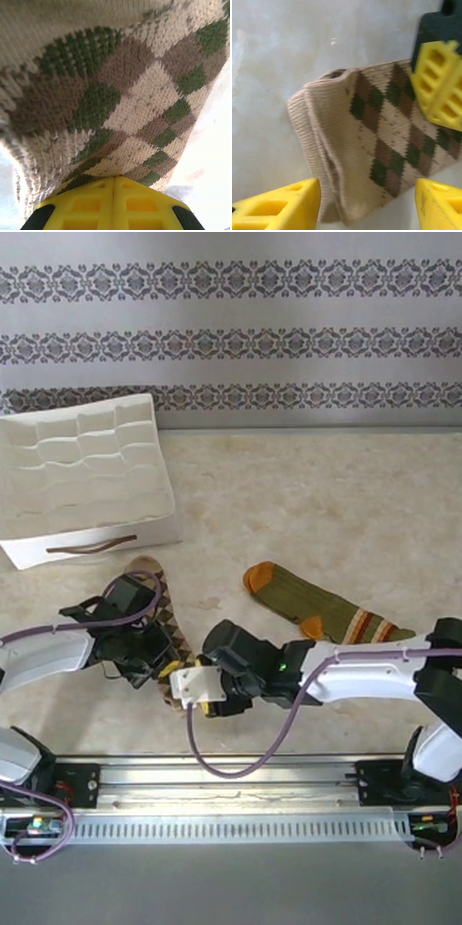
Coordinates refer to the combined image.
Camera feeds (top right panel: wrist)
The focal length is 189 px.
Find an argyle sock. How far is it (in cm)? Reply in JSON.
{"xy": [391, 139], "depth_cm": 12.3}
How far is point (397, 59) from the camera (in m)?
0.13
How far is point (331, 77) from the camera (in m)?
0.11
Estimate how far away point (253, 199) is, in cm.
7.0
